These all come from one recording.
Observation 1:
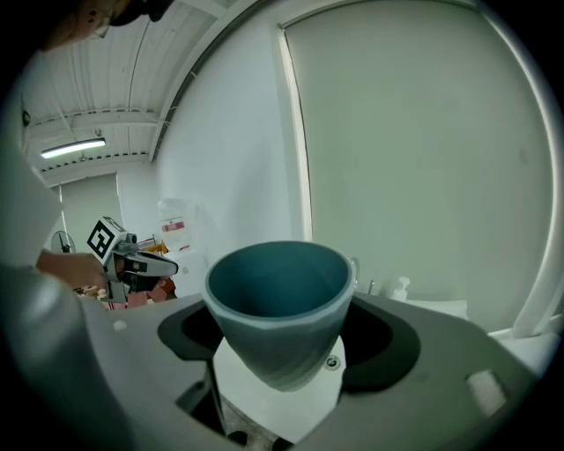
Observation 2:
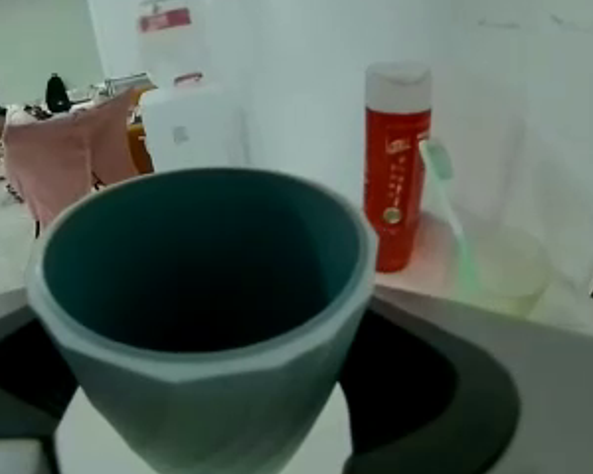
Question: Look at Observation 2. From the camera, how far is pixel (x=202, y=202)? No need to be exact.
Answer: 9cm

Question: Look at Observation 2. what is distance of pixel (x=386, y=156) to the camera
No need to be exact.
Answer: 26cm

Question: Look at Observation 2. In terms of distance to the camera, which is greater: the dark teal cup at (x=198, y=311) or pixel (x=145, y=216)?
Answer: The dark teal cup at (x=198, y=311)

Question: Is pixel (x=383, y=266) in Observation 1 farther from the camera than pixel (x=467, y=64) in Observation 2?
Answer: Yep

